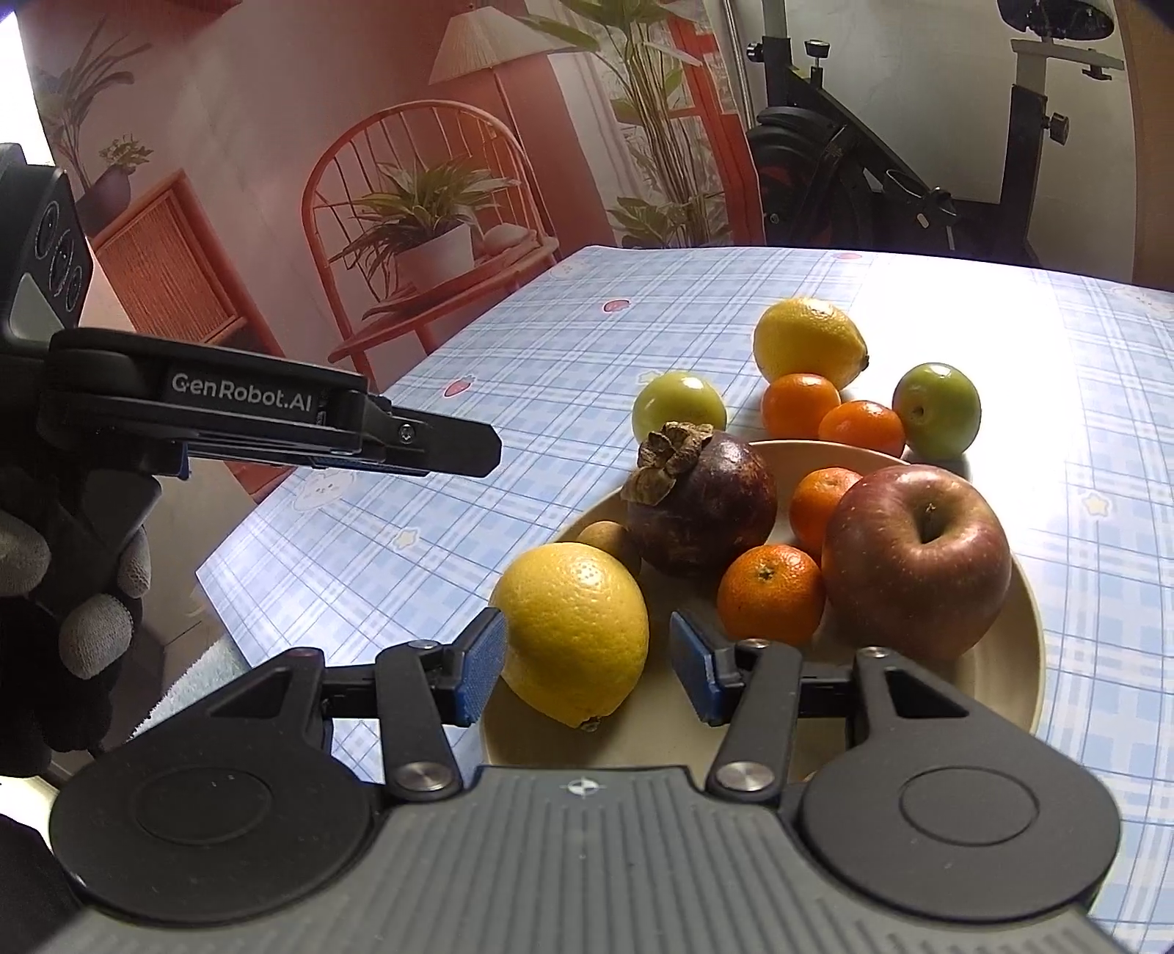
After spinning the image half a turn, is the red apple on the left-hand side?
Options: yes | no
yes

If the wrist camera were aimed at the red apple, which way should it pan to aim at the dark mangosteen, left or right?
Options: right | left
left

